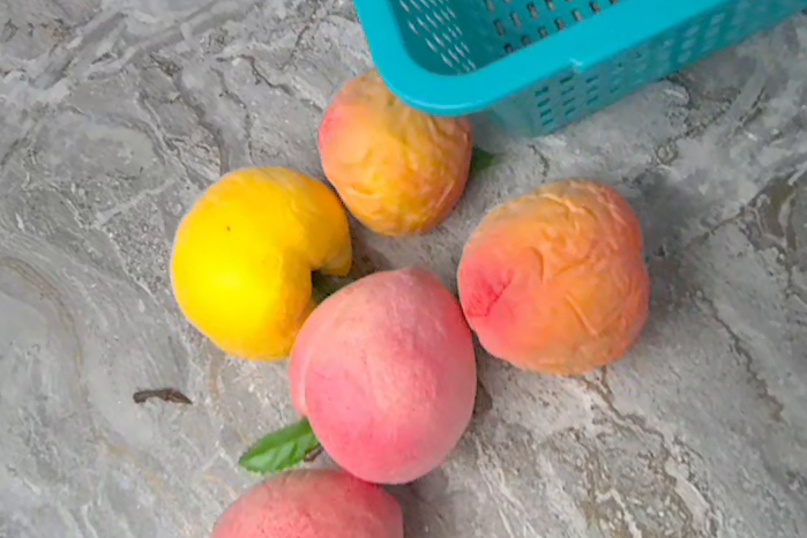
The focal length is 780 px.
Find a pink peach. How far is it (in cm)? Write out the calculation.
Pixel: (557, 281)
Endpoints: (459, 298), (644, 263)
Span in pixels = √((644 - 459)² + (298 - 263)²) = 188 px
True span ≈ 6.8 cm
Depth = focal length · true span / span in pixels = 780 · 6.8 / 188 = 28.2 cm
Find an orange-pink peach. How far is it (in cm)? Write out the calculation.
Pixel: (387, 348)
Endpoints: (335, 293), (445, 458)
Span in pixels = √((445 - 335)² + (458 - 293)²) = 198 px
True span ≈ 7.0 cm
Depth = focal length · true span / span in pixels = 780 · 7.0 / 198 = 27.6 cm
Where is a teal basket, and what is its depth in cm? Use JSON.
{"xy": [533, 1], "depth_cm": 38.9}
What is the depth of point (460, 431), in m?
0.29
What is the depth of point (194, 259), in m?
0.32
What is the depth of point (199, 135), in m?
0.43
